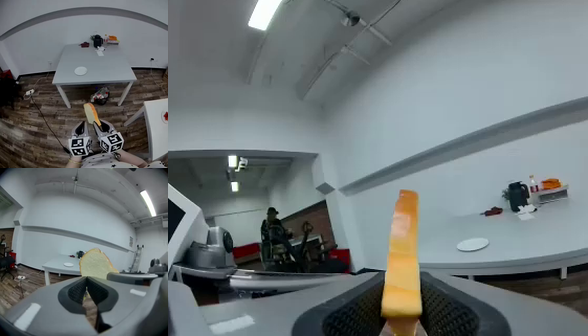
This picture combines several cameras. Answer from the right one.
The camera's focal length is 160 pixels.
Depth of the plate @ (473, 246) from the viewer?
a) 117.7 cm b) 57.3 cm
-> b
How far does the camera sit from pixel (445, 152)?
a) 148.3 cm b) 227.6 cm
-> a
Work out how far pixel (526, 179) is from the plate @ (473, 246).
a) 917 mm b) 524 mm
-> a
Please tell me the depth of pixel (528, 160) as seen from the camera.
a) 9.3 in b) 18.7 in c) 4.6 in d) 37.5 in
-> d
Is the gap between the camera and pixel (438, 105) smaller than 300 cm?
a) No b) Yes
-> b
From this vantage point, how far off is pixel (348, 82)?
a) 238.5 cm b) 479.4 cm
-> a
